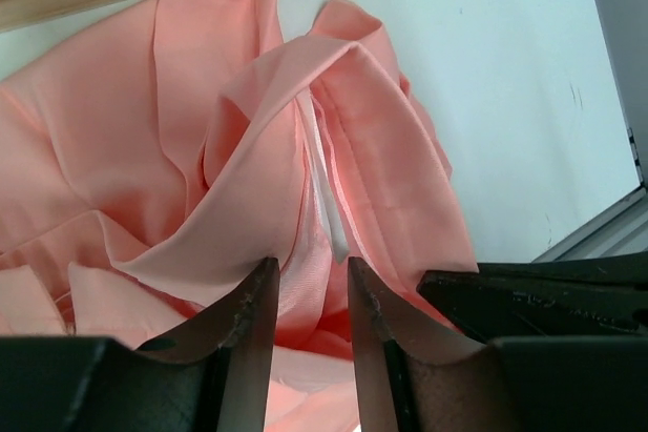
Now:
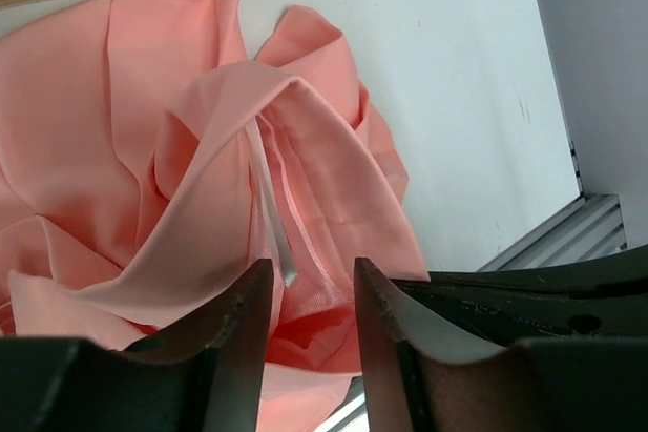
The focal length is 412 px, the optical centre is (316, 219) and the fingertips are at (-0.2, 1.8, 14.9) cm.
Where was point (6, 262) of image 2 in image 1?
[66, 254]
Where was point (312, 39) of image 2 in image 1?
[352, 31]
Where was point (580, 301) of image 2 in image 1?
[645, 292]
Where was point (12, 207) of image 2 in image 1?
[70, 204]
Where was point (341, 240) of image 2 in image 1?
[387, 227]
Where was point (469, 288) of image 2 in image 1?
[522, 279]
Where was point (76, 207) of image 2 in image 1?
[128, 202]
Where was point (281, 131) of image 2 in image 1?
[333, 112]
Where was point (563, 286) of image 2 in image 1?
[626, 277]
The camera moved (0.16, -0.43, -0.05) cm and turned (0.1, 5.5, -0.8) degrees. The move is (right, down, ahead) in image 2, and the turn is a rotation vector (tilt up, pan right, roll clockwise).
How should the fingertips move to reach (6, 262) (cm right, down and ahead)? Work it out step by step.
In image 1: (66, 254)
Lens distortion: small
Without the rotation = (66, 254) rotated by (-0.1, -5.5, 0.8) degrees = (8, 253)
Disparity in y = 253 - 262 = -9 px, too small to triangulate
Depth by eye: about 21.8 cm
Right of the camera: about -16.6 cm
Down from the camera: about 2.3 cm
Offset = (right, down, depth) - fingertips = (-16.6, 2.3, 21.8) - (-0.2, 1.8, 14.9) = (-16.4, 0.5, 6.9) cm
Between the fingers? no
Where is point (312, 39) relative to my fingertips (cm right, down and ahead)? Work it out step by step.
In image 1: (352, 31)
Lens distortion: small
Without the rotation = (352, 31) rotated by (-0.1, -5.5, 0.8) degrees = (315, 33)
Disparity in y = 33 - 39 = -6 px, too small to triangulate
Depth by eye: about 31.4 cm
Right of the camera = (x - centre x) * depth / focal length = (312 - 316) * 31.4 / 412 = -0.3 cm
Down from the camera = (y - centre y) * depth / focal length = (39 - 219) * 31.4 / 412 = -13.7 cm
Offset = (right, down, depth) - fingertips = (-0.3, -13.7, 31.4) - (-0.2, 1.8, 14.9) = (-0.1, -15.5, 16.5) cm
Between the fingers? no
